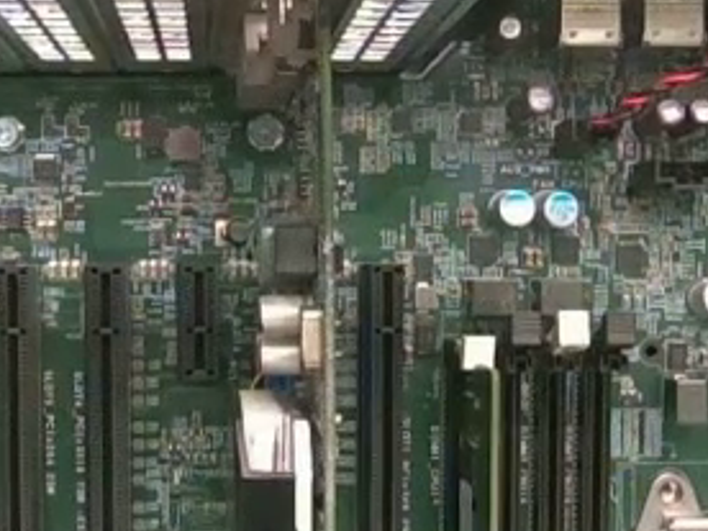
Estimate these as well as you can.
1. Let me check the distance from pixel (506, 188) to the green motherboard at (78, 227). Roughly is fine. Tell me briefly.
Roughly 0.10 metres.
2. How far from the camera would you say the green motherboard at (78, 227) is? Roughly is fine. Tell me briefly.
Estimated at 0.22 metres.
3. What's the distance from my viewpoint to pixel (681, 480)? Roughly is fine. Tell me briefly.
The camera is 0.24 metres from pixel (681, 480).
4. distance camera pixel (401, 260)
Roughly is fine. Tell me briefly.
Its depth is about 0.23 metres.
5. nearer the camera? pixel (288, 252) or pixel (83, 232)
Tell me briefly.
Pixel (288, 252) is the nearer one.
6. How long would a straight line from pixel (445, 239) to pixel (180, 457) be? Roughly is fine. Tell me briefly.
About 0.08 metres apart.
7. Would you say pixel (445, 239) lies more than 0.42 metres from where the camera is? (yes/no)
No
